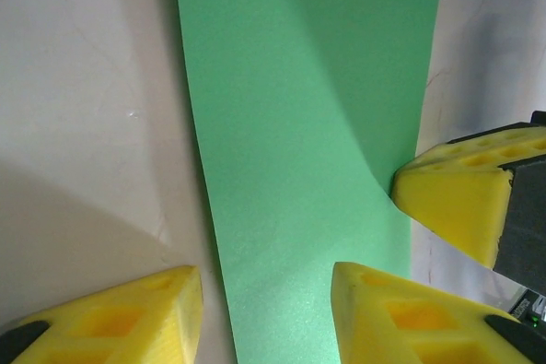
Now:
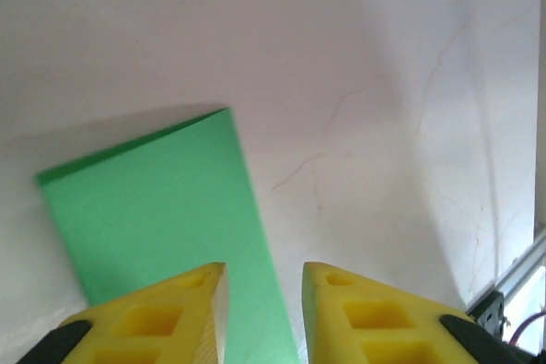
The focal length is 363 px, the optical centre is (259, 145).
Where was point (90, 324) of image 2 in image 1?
on the gripper
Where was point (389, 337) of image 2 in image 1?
on the gripper
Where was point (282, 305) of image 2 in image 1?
hidden
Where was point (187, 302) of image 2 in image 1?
on the gripper
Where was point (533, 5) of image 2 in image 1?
out of view
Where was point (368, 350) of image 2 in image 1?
on the gripper
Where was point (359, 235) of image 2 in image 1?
hidden
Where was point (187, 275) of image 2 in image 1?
on the gripper
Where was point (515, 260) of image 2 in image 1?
out of view
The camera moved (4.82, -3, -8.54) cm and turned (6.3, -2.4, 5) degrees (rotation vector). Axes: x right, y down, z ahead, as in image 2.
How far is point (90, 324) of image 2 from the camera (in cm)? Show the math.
In image 1: it moves with the camera, so can't triangulate
Depth by eye ~ 6.4 cm
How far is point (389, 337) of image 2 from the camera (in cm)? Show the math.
In image 1: it moves with the camera, so can't triangulate
Depth by eye ~ 5.9 cm
